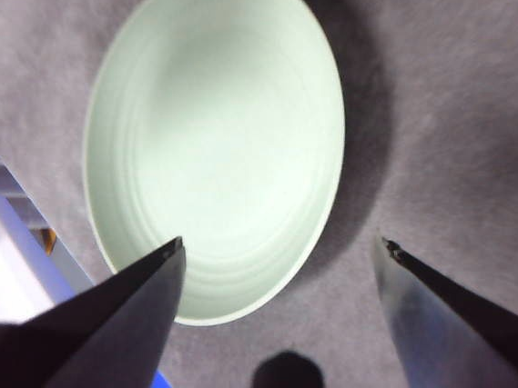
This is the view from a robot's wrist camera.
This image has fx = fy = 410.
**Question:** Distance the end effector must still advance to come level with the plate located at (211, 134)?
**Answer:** 142 millimetres

